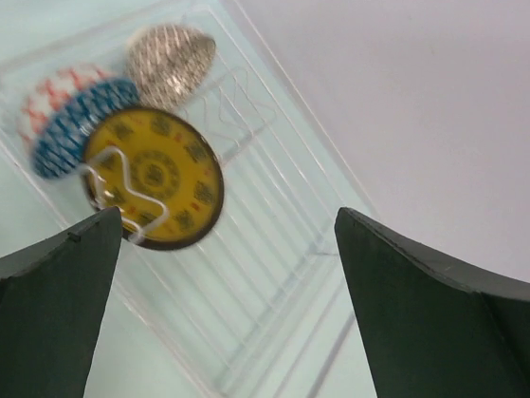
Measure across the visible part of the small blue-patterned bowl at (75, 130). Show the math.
Real size: about 10.8 cm
Edge pixels: (36, 172), (122, 77)
Size in pixels = sqrt((122 - 36)^2 + (172 - 77)^2) = 128 px
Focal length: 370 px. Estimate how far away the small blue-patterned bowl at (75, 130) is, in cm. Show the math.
Depth = focal length * real size / size in pixels = 370 * 10.8 / 128 = 31.2 cm
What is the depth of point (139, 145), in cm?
33.3
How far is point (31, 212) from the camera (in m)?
0.361
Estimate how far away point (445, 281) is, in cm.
7.6
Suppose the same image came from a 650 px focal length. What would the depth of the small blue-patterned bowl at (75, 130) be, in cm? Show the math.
Depth = focal length * real size / size in pixels = 650 * 10.8 / 128 = 54.8 cm
